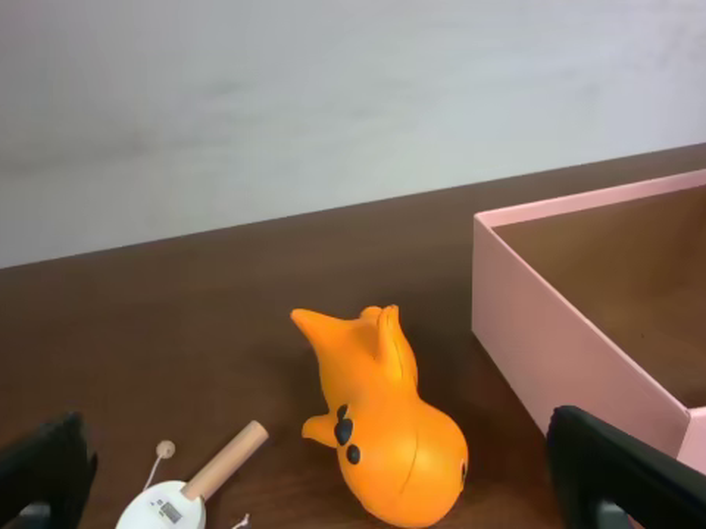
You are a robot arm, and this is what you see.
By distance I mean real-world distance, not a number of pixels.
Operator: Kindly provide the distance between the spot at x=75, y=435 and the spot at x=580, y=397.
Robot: 24.0 cm.
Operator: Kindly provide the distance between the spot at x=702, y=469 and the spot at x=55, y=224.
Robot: 65.8 cm.
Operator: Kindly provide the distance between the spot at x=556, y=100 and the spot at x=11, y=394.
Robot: 67.1 cm.
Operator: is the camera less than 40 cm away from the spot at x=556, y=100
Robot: No.
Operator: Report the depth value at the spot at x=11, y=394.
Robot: 37.5 cm.
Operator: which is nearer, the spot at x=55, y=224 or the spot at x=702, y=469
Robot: The spot at x=702, y=469.
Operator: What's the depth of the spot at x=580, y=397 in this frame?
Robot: 25.2 cm.
